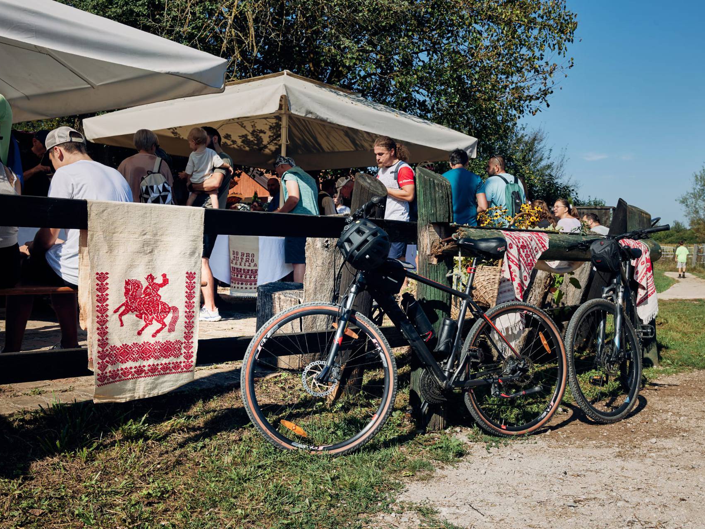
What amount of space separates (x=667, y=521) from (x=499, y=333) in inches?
52.4

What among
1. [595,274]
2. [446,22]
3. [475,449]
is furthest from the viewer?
[446,22]

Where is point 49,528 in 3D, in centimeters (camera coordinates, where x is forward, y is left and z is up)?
(226, 115, -101)

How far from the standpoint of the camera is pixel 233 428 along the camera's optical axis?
3.35 meters

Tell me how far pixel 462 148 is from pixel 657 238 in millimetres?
54483

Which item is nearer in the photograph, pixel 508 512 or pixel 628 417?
pixel 508 512

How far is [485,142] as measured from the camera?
13.6 meters

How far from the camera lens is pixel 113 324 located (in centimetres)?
274

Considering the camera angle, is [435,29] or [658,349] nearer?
[658,349]

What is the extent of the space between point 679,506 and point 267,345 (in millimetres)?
2084

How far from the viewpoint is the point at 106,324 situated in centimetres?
272

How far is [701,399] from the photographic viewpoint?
4.58 metres

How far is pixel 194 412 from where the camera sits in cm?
351

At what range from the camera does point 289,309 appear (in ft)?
9.81

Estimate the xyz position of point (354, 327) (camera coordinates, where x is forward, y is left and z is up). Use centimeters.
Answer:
(310, -1, -33)

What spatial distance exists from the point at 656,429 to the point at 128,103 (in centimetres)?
552

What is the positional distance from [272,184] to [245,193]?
19195 millimetres

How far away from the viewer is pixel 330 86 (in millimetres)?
8120

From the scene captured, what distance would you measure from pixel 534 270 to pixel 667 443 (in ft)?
5.37

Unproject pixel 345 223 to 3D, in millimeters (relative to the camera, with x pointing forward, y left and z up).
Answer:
(3434, 41, 238)

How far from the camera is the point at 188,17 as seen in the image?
10.4 m

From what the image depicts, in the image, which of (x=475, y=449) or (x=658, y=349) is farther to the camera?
(x=658, y=349)

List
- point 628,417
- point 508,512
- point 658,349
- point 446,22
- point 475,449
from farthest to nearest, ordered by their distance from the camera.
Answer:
point 446,22 → point 658,349 → point 628,417 → point 475,449 → point 508,512
